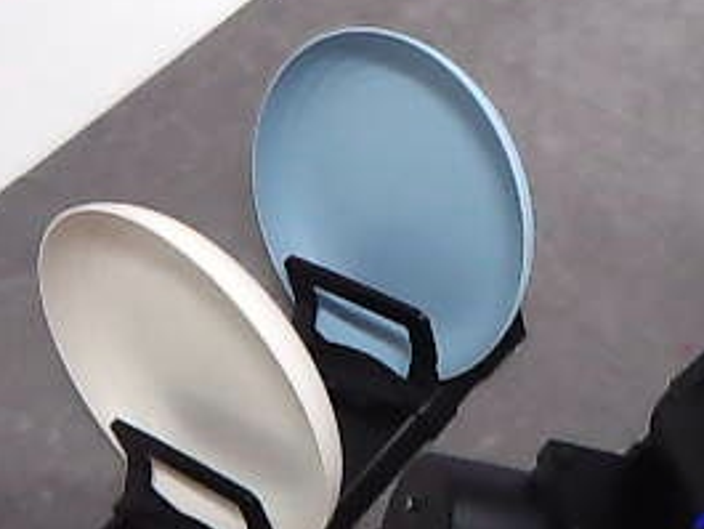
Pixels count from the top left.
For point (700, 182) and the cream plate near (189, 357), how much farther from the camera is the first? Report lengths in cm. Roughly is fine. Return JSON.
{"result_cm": 15}
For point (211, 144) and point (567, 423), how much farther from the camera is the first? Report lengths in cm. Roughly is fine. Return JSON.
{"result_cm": 27}
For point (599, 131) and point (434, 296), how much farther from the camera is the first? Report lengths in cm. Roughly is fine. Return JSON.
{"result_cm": 17}
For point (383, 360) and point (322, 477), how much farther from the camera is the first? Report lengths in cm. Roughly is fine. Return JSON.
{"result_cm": 13}
